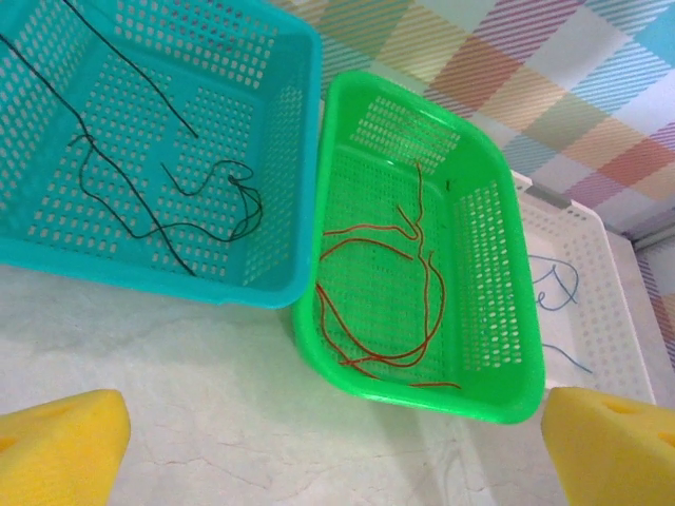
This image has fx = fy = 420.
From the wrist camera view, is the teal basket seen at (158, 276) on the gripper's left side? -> yes
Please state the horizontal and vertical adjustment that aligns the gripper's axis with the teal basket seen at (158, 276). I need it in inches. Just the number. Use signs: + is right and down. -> (-4.5, 2.4)
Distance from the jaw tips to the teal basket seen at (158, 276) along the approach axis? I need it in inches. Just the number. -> 6.7
